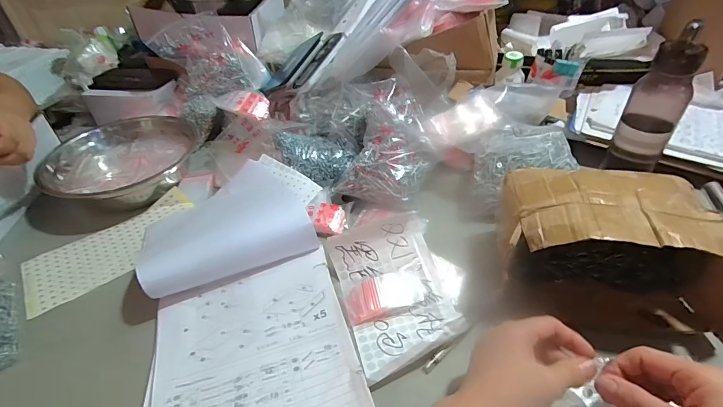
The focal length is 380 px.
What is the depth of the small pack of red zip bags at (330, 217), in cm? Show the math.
Opposite edges: (313, 219), (346, 219)
True size ≈ 5.0 cm
Size in pixels = 346 − 313 = 33 px
Distance = focal length × true size / size in pixels = 380 × 5.0 / 33 = 57.6 cm
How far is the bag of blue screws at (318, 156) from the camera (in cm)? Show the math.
Opposite edges: (273, 133), (342, 173)
True size ≈ 13.6 cm
Size in pixels = √((342 − 273)² + (173 − 133)²) = 80 px
Distance = focal length × true size / size in pixels = 380 × 13.6 / 80 = 64.6 cm
